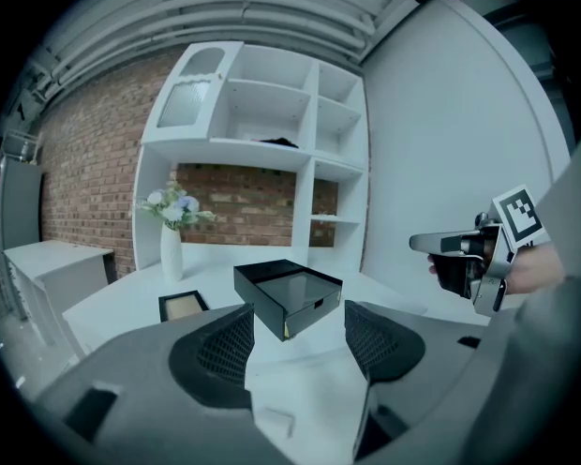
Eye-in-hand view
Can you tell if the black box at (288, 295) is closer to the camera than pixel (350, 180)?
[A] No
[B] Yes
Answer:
B
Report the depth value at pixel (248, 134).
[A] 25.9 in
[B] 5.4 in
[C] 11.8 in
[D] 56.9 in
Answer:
A
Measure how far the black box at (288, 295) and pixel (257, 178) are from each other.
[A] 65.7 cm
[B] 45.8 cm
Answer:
A
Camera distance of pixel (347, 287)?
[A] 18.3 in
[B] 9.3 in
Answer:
A
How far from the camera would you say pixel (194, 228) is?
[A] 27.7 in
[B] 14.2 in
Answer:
A
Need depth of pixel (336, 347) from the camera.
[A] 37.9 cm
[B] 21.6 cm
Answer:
B
